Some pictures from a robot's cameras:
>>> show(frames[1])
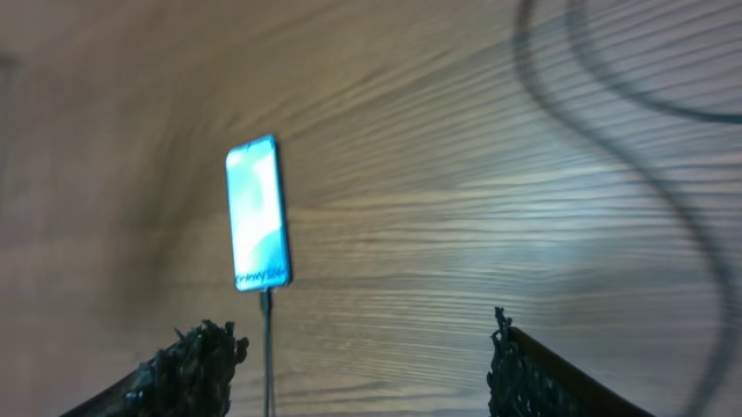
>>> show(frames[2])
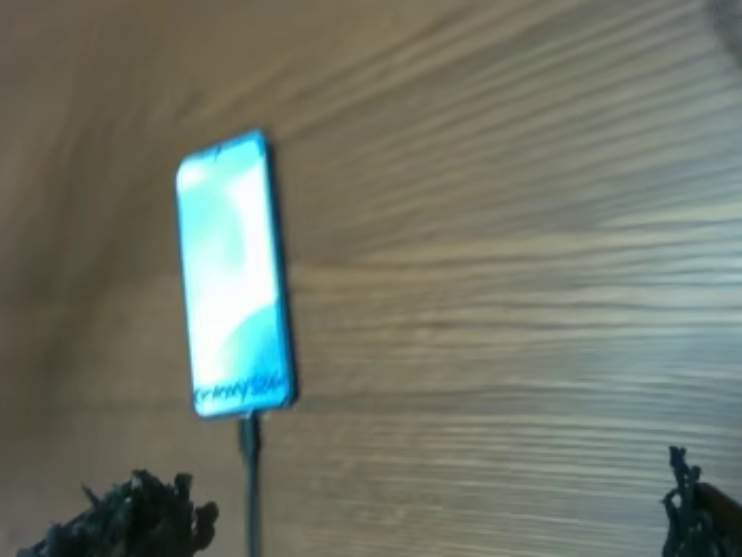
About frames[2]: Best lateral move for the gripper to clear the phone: right.
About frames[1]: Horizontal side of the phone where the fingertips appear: right
